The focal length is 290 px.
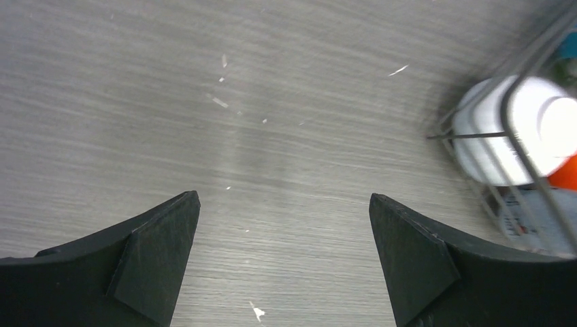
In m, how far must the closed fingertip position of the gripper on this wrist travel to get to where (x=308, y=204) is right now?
0.15

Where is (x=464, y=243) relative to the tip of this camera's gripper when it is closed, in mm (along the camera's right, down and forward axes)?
(53, 4, -66)

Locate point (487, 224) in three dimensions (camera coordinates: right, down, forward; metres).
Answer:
(0.243, 0.073, 0.356)

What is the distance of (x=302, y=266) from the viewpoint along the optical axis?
29.9cm

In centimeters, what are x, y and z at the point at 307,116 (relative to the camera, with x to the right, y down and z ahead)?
(1.9, -4.8, 29.8)

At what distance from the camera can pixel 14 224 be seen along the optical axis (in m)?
0.24

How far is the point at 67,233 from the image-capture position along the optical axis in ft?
0.81

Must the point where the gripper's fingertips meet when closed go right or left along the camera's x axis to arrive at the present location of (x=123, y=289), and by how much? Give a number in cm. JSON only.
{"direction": "left", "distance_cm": 4.4}

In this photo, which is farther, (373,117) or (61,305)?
(373,117)

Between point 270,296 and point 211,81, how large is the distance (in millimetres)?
216

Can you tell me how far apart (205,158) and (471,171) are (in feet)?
0.88

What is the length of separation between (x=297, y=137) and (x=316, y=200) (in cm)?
6.7

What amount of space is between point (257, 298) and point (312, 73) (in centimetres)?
23.1

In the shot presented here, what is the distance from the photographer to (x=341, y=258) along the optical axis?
1.014 ft

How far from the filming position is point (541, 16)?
1.219 ft

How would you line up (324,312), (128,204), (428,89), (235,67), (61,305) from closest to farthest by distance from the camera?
(61,305), (128,204), (235,67), (324,312), (428,89)

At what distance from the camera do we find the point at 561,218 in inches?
9.14

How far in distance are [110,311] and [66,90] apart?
242mm

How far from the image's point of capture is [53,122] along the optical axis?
0.24m

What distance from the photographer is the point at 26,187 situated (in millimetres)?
240

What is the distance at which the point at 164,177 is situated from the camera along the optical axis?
0.27 metres

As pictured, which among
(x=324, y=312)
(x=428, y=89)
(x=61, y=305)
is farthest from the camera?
(x=428, y=89)

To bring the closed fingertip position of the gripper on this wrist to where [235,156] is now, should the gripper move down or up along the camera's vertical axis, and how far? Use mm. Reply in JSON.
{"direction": "up", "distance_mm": 26}

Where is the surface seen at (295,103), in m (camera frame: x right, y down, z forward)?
(0.007, -0.061, 0.294)

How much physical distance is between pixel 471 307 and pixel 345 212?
0.793 feet

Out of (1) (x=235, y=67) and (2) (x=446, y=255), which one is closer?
(2) (x=446, y=255)

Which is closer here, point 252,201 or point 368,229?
point 252,201
